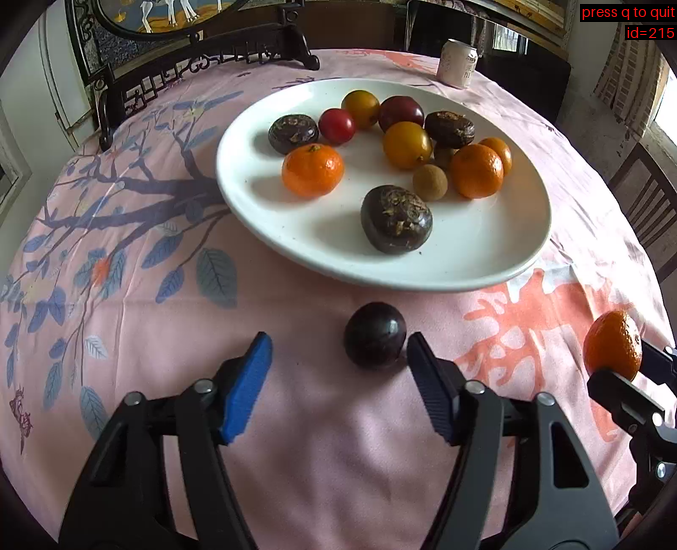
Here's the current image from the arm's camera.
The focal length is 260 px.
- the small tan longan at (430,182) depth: 0.152 meters
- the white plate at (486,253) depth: 0.144 meters
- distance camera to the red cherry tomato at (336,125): 0.180 meters
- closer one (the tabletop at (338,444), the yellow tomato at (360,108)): the tabletop
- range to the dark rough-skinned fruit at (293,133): 0.173 meters
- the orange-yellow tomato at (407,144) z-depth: 0.163 meters
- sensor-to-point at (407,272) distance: 0.133 meters
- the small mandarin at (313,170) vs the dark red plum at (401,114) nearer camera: the small mandarin
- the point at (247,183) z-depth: 0.156 meters
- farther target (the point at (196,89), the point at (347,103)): the point at (196,89)
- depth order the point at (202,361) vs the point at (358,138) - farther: the point at (358,138)
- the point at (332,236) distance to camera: 0.147 meters
